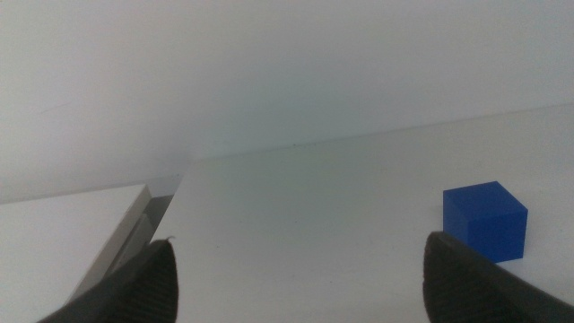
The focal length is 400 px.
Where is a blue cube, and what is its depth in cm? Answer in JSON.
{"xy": [485, 220], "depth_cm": 33.4}
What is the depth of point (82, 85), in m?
0.60
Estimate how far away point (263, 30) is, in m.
0.57
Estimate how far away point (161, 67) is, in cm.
59.0
